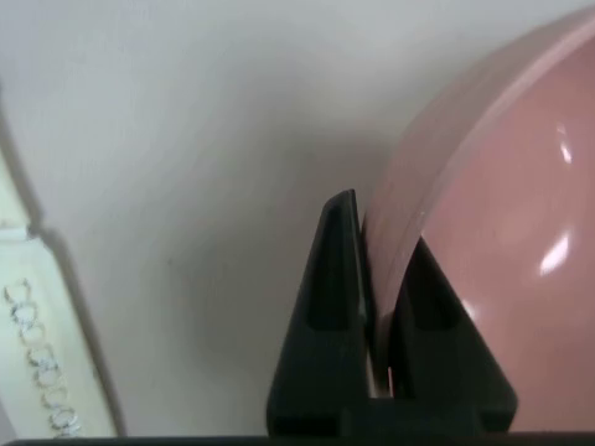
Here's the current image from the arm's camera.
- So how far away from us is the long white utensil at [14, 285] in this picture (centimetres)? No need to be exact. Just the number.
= 14
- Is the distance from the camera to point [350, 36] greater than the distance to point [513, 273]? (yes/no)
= Yes
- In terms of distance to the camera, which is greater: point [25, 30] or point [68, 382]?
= point [25, 30]
